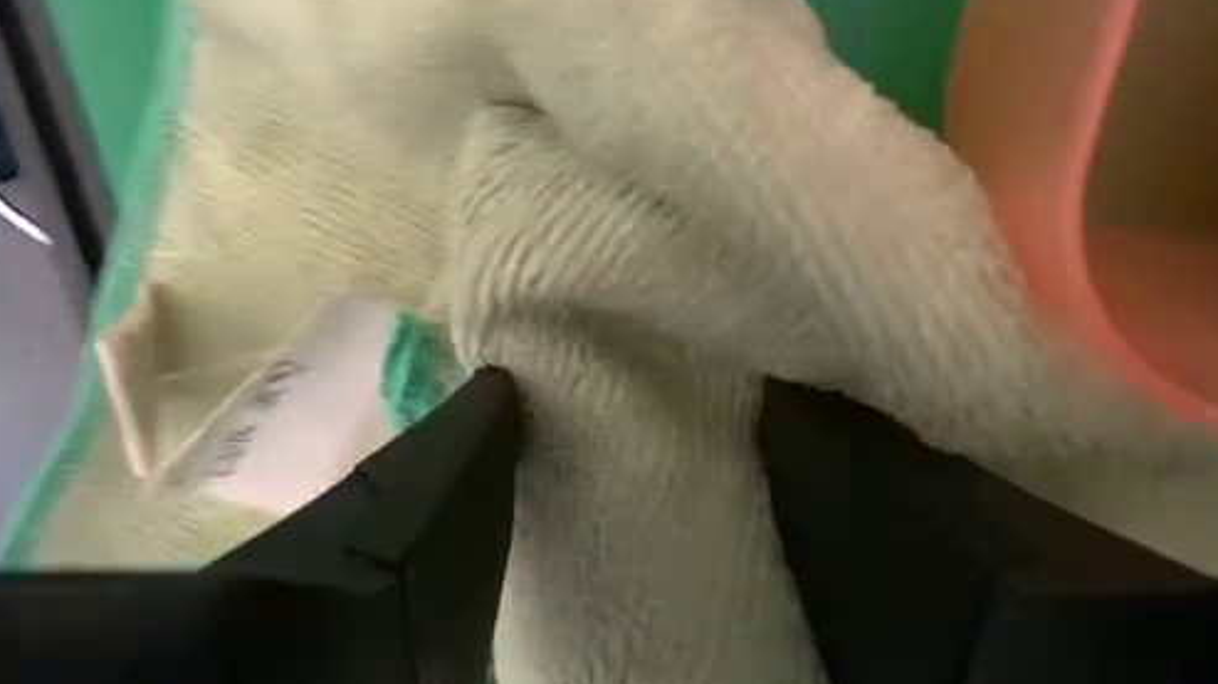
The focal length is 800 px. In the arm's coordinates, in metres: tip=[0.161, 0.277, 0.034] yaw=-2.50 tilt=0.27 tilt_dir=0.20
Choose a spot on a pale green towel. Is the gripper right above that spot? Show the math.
Pale green towel: at (599, 228)
Spot straight below the gripper: (647, 408)
Error right in the picture ≈ -0.005 m
Error up in the picture ≈ 0.026 m
Picture right, in the arm's axes = (cos(yaw), sin(yaw)) = (cos(-2.50), sin(-2.50)) = (-0.801, -0.598)
Picture up, in the arm's axes = (-sin(yaw), cos(yaw)) = (0.598, -0.801)
Move = error right * picture right + error up * picture up = -0.005 * (-0.801, -0.598) + 0.026 * (0.598, -0.801) = (0.020, -0.018) m
New position = tip + move = (0.161, 0.277) + (0.020, -0.018) = (0.181, 0.259) m
Length of the move = sqrt(0.020^2 + (-0.018)^2) = 0.027 m
Lined up (within 0.02 m)? 0.027 >= 0.02, so no
